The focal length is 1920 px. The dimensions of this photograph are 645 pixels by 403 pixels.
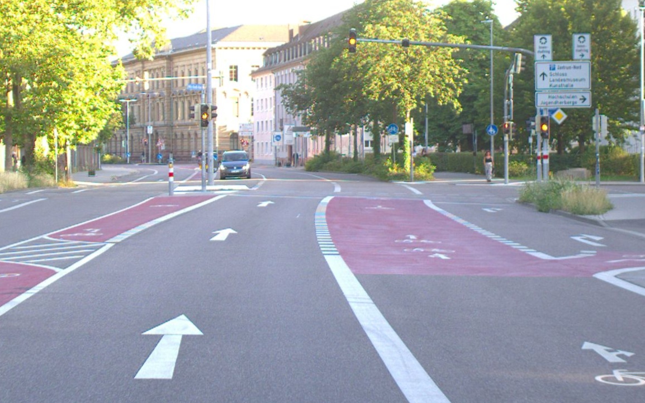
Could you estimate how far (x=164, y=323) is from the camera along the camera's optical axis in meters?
16.2

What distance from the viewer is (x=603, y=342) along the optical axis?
49.6 ft

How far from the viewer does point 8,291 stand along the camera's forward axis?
1949 cm

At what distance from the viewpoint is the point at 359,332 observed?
51.0 feet

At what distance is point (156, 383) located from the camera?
482 inches

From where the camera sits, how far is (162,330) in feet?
51.0

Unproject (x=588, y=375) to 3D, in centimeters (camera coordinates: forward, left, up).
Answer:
(1289, -178, -116)

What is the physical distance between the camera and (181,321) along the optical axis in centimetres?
1637

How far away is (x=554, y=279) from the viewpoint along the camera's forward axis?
22.8 meters

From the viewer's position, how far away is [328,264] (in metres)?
24.9
